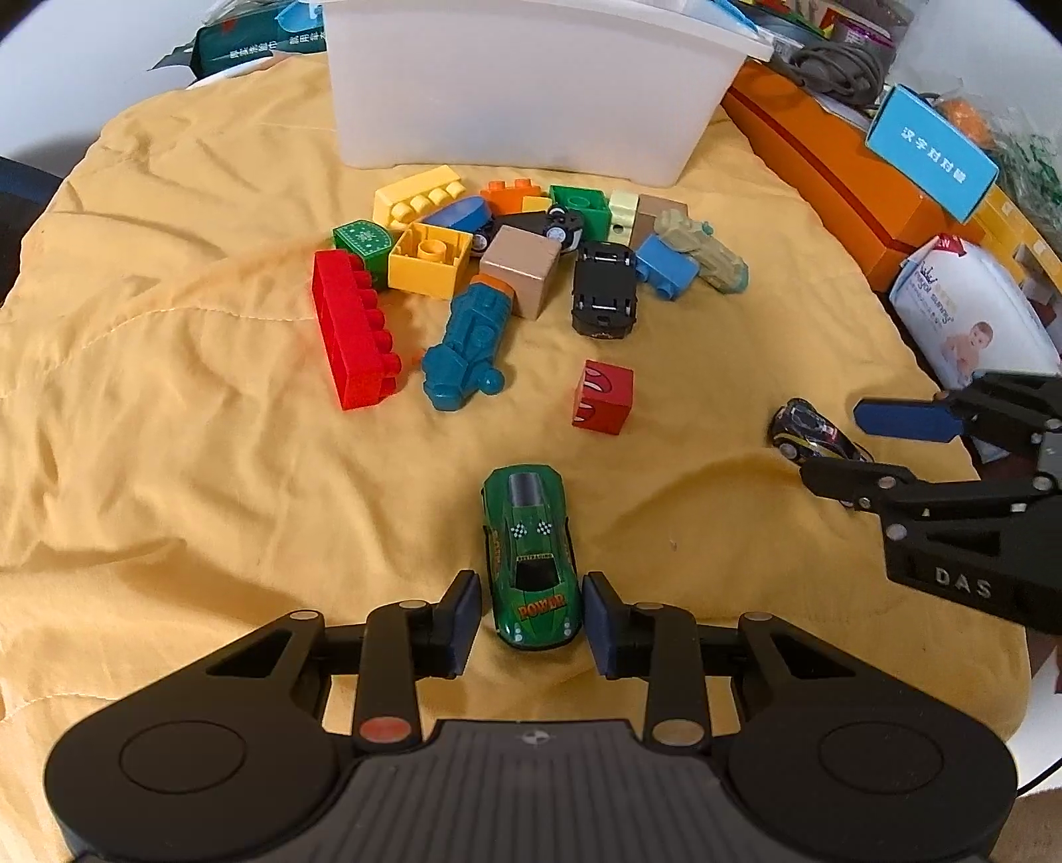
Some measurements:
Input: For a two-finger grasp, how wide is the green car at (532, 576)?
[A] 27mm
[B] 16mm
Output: [A] 27mm
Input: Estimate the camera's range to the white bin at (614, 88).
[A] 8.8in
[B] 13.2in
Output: [A] 8.8in
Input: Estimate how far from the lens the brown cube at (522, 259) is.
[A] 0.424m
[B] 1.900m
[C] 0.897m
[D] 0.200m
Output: [D] 0.200m
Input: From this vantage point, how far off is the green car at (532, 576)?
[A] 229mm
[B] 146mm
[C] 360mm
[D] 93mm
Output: [B] 146mm
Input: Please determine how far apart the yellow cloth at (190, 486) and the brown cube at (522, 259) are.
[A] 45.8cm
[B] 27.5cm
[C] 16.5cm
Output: [C] 16.5cm
